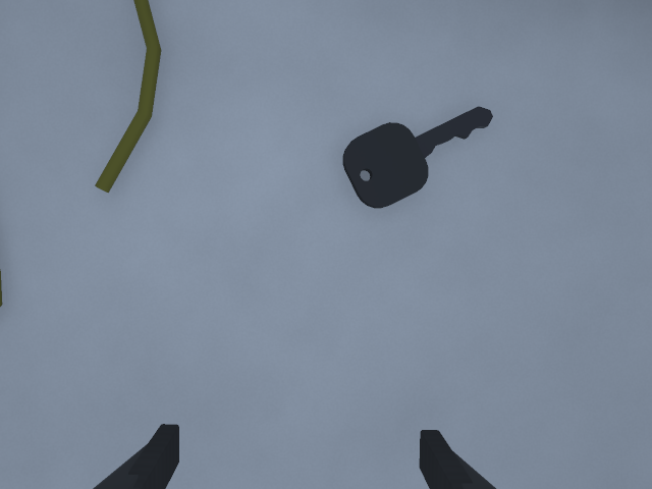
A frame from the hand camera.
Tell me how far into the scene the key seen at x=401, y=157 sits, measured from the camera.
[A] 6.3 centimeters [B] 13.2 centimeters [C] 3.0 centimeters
B
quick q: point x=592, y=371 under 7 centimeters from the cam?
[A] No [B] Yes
A
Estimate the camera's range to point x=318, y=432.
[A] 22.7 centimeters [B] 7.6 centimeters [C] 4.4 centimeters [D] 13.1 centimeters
D
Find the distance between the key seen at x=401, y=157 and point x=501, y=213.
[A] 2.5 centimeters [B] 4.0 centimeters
B
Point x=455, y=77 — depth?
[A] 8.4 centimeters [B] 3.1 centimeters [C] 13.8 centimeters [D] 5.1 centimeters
C
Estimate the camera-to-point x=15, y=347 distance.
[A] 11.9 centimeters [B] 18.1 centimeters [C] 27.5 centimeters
A
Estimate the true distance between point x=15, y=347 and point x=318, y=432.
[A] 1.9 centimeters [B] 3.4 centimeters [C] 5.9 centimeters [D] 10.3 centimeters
D
